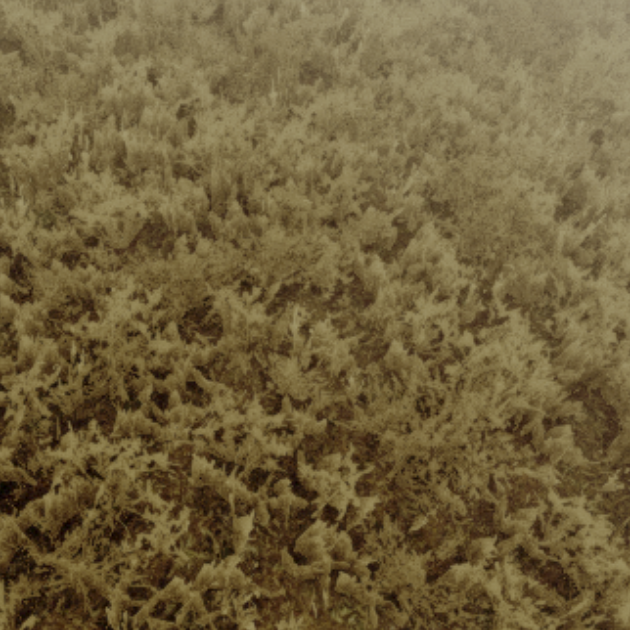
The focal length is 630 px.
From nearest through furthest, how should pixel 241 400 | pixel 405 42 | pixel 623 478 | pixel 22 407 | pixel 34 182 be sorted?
pixel 22 407 < pixel 241 400 < pixel 623 478 < pixel 34 182 < pixel 405 42

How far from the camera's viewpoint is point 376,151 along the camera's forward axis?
5288mm

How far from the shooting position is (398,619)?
3483 millimetres

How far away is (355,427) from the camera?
165 inches

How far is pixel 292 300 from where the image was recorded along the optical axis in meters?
4.68

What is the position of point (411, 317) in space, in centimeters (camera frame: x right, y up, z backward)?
(69, 0, -465)

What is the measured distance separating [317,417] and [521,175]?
2.94 metres

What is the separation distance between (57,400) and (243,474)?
46.4 inches

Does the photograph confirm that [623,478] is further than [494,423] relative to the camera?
Yes

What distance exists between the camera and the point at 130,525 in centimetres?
360

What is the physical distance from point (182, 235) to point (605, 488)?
3271 millimetres

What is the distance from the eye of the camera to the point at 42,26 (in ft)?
17.3

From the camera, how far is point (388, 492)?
400cm

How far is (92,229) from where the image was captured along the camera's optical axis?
4422 millimetres

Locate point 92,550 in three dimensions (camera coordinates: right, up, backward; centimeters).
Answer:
(-119, -123, -334)

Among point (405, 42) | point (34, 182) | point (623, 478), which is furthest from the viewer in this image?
point (405, 42)

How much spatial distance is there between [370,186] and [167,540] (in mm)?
3376

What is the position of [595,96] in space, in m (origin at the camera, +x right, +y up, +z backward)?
(2.74, 2.17, -6.24)

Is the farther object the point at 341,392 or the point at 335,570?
the point at 341,392

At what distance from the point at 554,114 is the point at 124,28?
4232 mm

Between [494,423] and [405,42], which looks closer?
[494,423]

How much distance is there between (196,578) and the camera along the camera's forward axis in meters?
3.28

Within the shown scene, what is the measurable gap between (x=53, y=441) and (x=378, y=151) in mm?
3658
